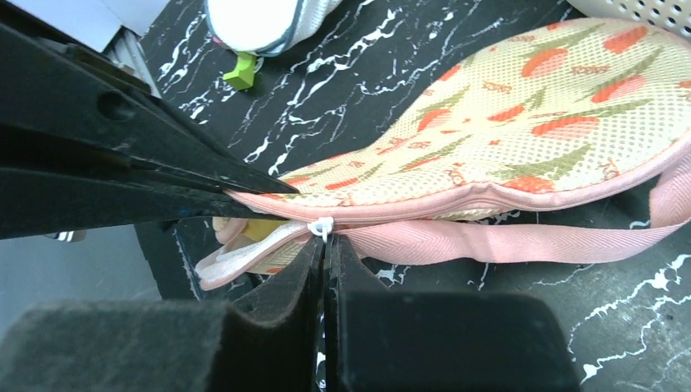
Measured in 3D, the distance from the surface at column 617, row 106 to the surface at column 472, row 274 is 141 mm.
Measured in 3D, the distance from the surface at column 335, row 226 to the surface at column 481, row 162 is 77 mm.
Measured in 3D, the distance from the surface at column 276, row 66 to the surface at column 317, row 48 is 56 mm.
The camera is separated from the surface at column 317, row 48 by 399 mm.
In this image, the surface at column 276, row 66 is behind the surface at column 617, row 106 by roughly 239 mm.
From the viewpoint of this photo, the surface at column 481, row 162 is 167 mm away.
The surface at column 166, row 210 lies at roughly 121 mm from the camera.
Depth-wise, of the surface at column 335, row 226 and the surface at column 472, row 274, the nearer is the surface at column 335, row 226.
